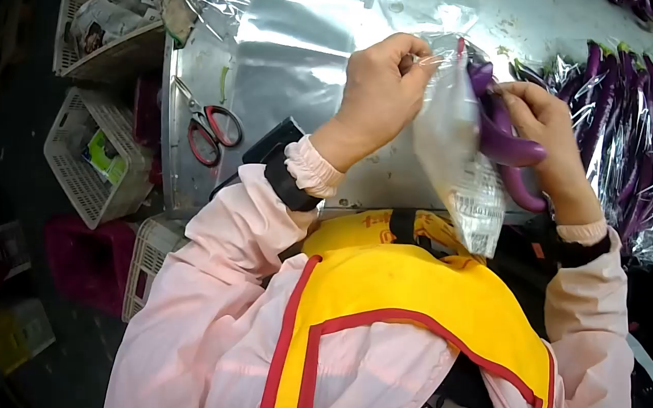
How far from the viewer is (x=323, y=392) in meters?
0.154

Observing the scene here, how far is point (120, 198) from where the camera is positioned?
4.228 feet

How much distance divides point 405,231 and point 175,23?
0.554m

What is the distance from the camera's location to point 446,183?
264mm

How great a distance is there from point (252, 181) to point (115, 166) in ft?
5.771

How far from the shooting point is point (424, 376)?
152 millimetres

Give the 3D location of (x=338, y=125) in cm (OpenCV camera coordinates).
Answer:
(1.1, -6.9, 27.3)

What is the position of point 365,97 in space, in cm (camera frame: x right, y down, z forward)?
(3.3, -9.1, 25.6)

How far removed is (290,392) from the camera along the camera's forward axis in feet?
0.514

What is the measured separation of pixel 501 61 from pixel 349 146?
42.1 cm

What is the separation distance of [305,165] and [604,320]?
13.73 inches

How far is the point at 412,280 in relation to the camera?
22.1cm

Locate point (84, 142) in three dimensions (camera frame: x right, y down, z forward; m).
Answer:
(-1.460, -0.411, 1.470)

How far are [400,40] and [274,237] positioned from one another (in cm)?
21.5

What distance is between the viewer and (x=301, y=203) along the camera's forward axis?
28.5cm

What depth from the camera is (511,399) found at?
0.148 metres

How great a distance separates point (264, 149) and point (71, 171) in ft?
5.971

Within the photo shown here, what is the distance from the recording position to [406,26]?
471mm
